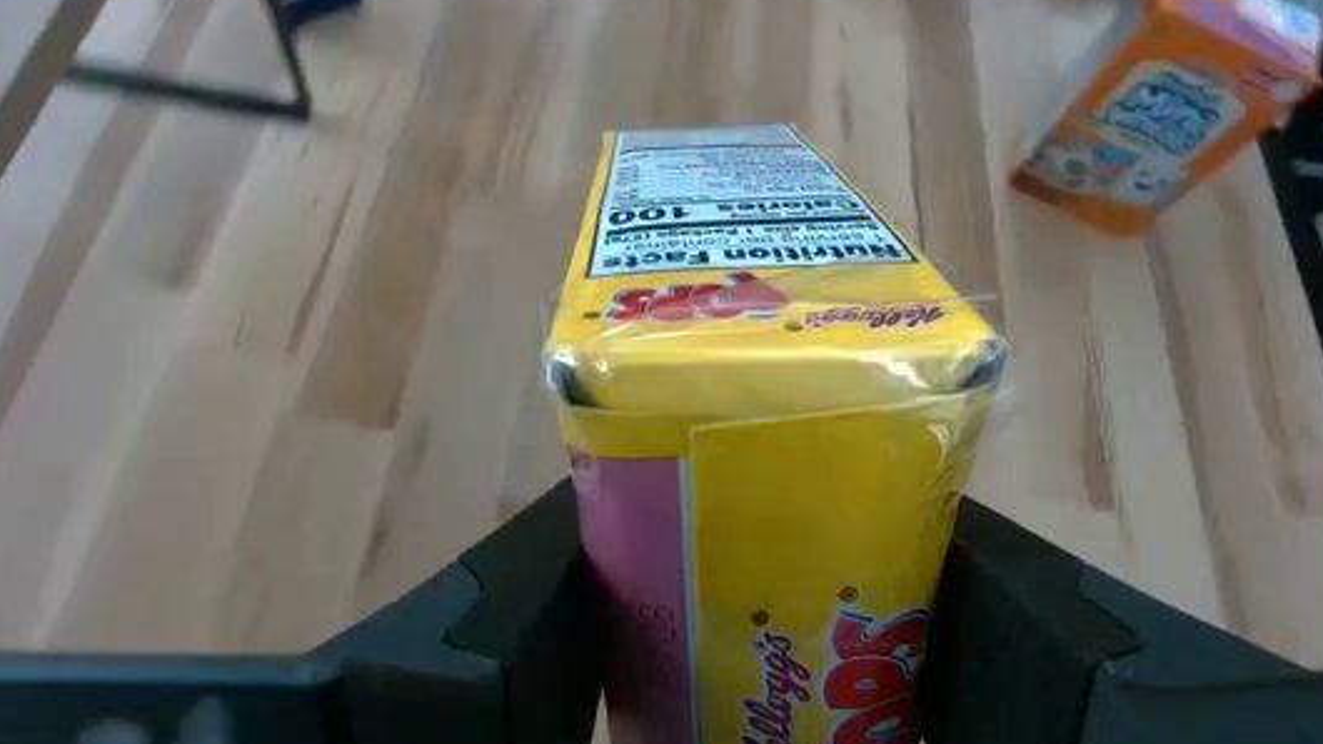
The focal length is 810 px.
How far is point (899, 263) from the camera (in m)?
0.09
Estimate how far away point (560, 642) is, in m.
0.07
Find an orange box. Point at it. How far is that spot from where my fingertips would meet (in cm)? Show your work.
Where the fingertips would meet: pixel (756, 500), depth ≈ 11.0 cm
Orange box: pixel (1164, 88), depth ≈ 35.3 cm
Ahead = object depth - fingertip depth = 35.3 - 11.0 = 24.3 cm
Right of the fingertips ≈ 20.3 cm
Down from the fingertips ≈ -13.8 cm
Total distance = sqrt(ahead^2 + right^2 + down^2) = sqrt(24.3^2 + 20.3^2 + (-13.8)^2) = 34.5 cm
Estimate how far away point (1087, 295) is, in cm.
41.1
